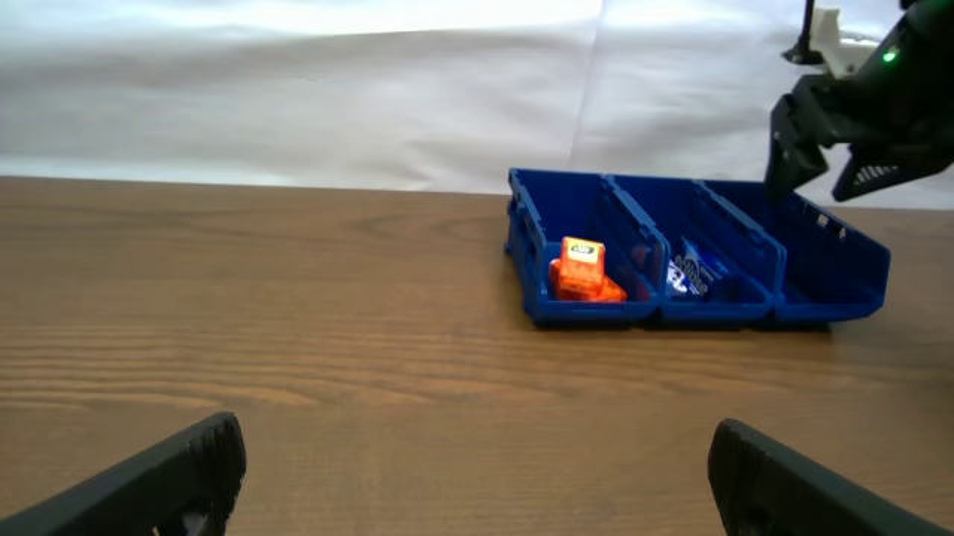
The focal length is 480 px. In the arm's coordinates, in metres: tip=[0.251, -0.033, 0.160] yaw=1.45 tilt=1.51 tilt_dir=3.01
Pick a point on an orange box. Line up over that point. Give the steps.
Orange box: pixel (585, 253)
Where the gripper would land: below the picture
Error right in the picture ≈ 0.091 m
Error up in the picture ≈ 0.297 m
Picture right, in the arm's axes = (cos(yaw), sin(yaw)) = (cos(1.45), sin(1.45)) = (0.121, 0.993)
Picture up, in the arm's axes = (-sin(yaw), cos(yaw)) = (-0.993, 0.121)
Move = error right × picture right + error up × picture up = 0.091 × (0.121, 0.993) + 0.297 × (-0.993, 0.121) = (-0.284, 0.126) m
New position = tip + move = (0.251, -0.033) + (-0.284, 0.126) = (-0.033, 0.093) m
Distance to move = √((-0.284)² + 0.126²) = 0.311 m
Lined up to begin with (within 0.02 m)? 0.311 ≥ 0.02, so no
